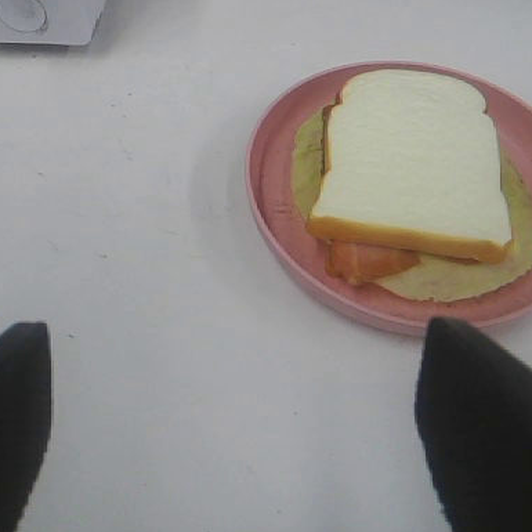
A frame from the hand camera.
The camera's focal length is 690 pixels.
Prompt: Looking at the gripper, is the round pink plate at [270, 209] off to its left or its right?
Response: right

Prompt: Operator check: the sandwich at [411, 167] left or right of TCP?
Response: right

Prompt: How far ahead of the fingertips is the sandwich at [411, 167], measured along the gripper's pointing direction, in centimetres? Roughly is fine.
Response: 27 cm

Prompt: From the fingertips, how far forward (along the gripper axis) is the round pink plate at [270, 209], in centimetres? Roughly is fine.
Response: 30 cm

